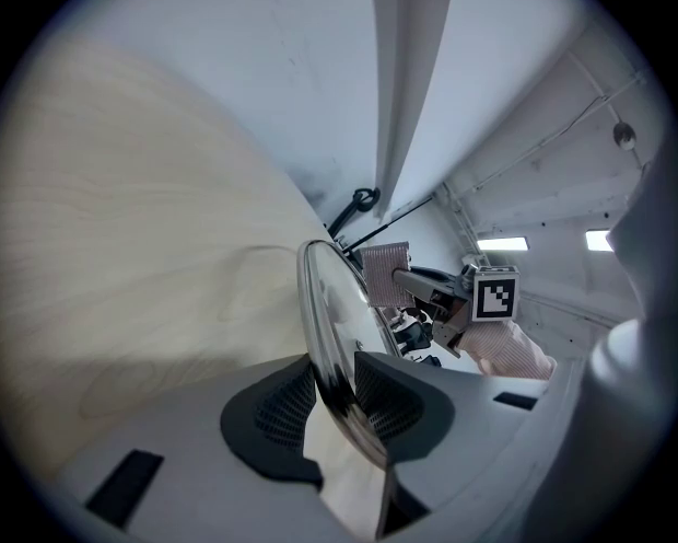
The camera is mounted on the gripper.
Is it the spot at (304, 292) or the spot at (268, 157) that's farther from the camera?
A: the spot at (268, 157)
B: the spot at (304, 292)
A
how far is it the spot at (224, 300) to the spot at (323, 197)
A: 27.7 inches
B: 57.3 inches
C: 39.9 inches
B
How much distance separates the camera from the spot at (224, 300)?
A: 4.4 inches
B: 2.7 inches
A
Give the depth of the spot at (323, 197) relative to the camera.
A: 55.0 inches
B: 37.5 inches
A
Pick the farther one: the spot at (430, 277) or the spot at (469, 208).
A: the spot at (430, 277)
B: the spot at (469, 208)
B
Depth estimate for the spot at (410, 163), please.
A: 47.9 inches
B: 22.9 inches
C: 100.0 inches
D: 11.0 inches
A
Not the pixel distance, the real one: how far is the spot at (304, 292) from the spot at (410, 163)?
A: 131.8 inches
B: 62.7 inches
B
